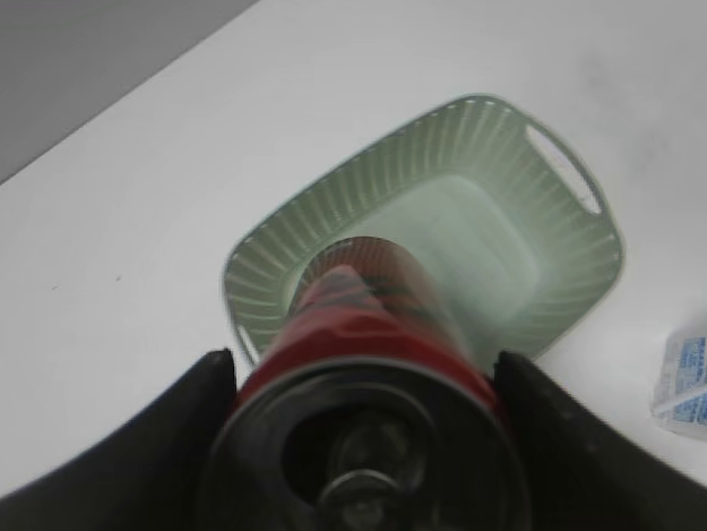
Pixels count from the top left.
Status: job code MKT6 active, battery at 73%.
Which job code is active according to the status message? The active job code is MKT6.
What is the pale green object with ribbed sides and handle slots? A basket
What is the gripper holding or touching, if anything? A red cylindrical object, like a can
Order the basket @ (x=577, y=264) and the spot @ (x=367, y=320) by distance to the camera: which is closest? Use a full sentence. In this photo, of the basket @ (x=577, y=264) and the spot @ (x=367, y=320), the one closer to the camera is the spot @ (x=367, y=320).
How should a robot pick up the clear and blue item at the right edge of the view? Grip it gently so that it doesn't get crushed.
